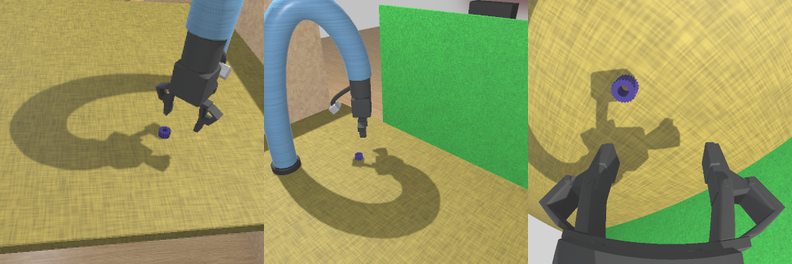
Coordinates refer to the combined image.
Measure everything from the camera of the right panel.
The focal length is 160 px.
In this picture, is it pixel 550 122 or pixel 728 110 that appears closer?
pixel 728 110

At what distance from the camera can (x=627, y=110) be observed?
184 millimetres

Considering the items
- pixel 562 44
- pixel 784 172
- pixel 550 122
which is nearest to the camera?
pixel 562 44

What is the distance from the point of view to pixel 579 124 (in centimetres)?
20.2

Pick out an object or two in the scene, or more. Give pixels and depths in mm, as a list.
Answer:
- gear (622, 92): 162 mm

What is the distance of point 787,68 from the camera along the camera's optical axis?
0.421 feet

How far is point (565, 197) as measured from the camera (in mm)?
76

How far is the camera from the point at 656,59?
0.474 ft

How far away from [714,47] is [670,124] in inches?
4.09

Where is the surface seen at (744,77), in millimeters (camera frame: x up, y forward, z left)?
(61, 145, -93)

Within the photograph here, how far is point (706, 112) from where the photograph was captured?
0.583 feet

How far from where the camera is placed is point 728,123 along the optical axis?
0.18 metres

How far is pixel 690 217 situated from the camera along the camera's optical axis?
591 mm

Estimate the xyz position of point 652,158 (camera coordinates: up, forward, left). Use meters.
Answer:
(-0.039, 0.233, 0.011)

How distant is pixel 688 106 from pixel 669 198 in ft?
0.73

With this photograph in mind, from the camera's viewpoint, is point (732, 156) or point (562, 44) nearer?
point (562, 44)

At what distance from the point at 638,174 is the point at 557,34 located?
24.2cm

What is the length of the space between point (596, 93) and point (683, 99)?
0.338 ft
